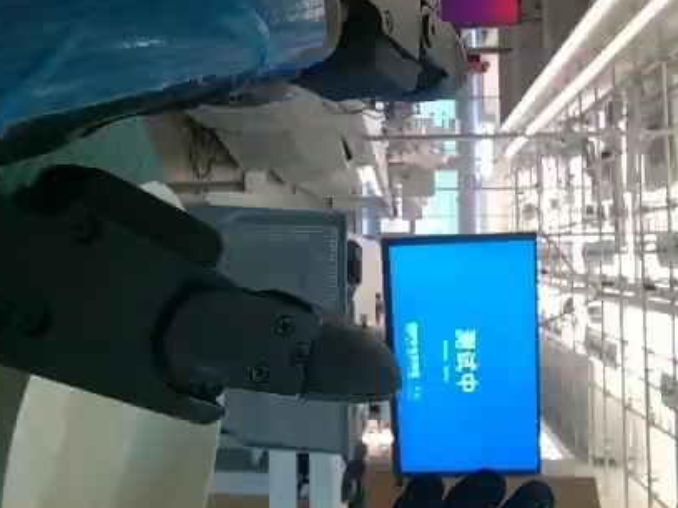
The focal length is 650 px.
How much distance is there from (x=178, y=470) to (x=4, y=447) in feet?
0.737

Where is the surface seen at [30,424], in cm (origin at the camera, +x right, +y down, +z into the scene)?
(-14.8, 8.1, 31.8)

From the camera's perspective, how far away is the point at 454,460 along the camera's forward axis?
59.65 inches

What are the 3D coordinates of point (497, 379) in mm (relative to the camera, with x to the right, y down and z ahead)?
(357, 281, 1483)

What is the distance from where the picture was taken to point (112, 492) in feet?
1.349

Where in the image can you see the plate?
(34, 490)

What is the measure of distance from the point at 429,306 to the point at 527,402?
311 millimetres

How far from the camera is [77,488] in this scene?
365mm

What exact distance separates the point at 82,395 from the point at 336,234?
2.551 feet

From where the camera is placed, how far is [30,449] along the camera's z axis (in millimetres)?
319

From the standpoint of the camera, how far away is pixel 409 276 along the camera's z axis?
1470 millimetres

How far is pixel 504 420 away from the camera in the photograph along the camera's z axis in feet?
4.905

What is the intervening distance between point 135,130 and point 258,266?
716 millimetres

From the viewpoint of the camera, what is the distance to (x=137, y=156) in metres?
0.453

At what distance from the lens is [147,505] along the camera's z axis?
1.388 ft
